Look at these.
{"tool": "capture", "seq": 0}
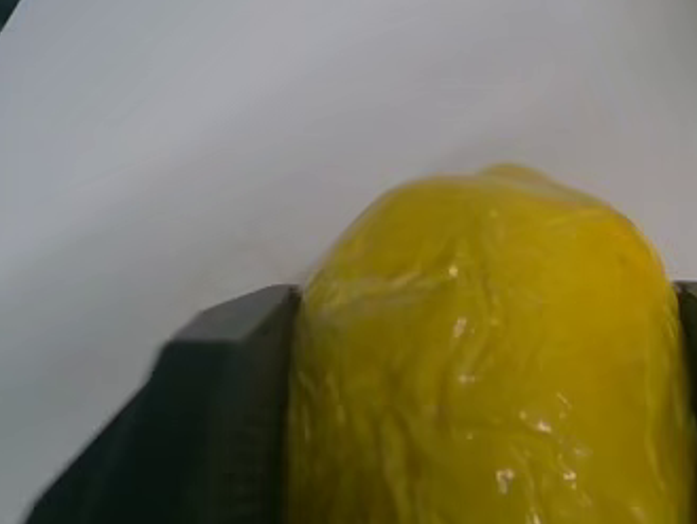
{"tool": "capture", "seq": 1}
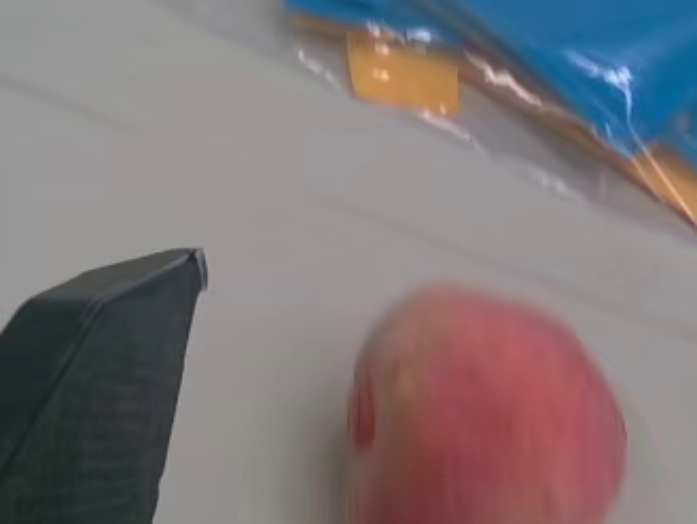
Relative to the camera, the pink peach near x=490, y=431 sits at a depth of 0.137 metres.
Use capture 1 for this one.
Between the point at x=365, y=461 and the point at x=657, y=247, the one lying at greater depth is the point at x=657, y=247.
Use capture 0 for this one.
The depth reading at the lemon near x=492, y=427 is 0.073 metres.
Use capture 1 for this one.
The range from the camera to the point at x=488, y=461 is 0.136 metres.
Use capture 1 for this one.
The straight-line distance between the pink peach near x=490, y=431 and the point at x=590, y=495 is 0.024 metres.
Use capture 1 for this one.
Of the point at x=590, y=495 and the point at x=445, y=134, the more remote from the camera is the point at x=445, y=134.
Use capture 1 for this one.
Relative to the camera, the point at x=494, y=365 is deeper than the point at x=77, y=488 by 0.073 metres.
